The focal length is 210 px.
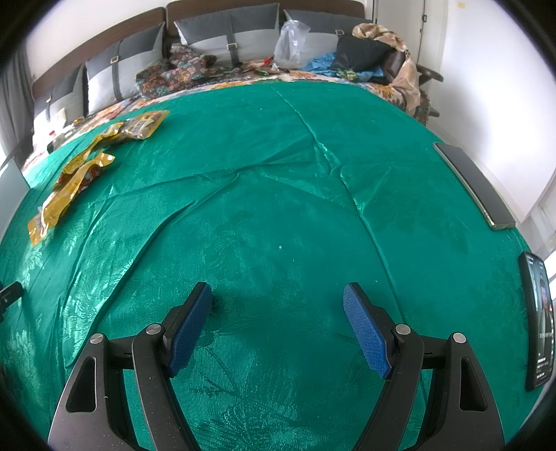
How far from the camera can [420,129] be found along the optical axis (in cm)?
29.0

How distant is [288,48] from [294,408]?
1.347m

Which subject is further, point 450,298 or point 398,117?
point 398,117

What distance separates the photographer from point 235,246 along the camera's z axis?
14.6 centimetres

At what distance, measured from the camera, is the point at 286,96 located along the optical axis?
1.147ft

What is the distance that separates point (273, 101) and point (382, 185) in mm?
262

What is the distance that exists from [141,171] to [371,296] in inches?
10.30

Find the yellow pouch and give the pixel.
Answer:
(59, 198)

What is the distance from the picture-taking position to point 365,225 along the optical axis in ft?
0.511

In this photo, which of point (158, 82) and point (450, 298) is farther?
point (158, 82)

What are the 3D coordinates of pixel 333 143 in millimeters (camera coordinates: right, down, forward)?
(70, -102, 233)

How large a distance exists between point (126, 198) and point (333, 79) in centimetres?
98.7

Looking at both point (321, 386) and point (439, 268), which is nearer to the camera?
point (321, 386)

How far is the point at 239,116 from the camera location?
291mm

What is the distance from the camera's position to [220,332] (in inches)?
4.31

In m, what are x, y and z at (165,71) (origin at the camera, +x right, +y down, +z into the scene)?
(-0.578, -0.843, 0.796)

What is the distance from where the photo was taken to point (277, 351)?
103 mm

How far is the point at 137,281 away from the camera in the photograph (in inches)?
5.04
